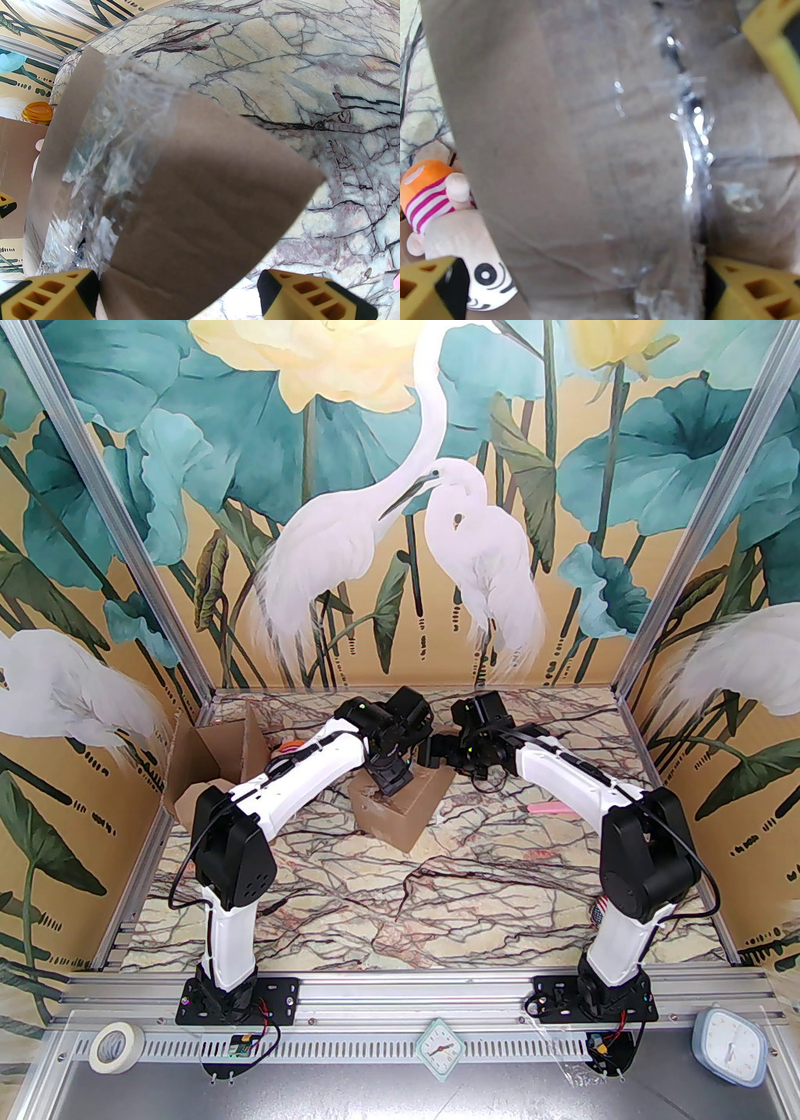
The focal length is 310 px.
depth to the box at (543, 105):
75mm
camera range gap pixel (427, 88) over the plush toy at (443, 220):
43mm
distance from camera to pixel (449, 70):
80mm
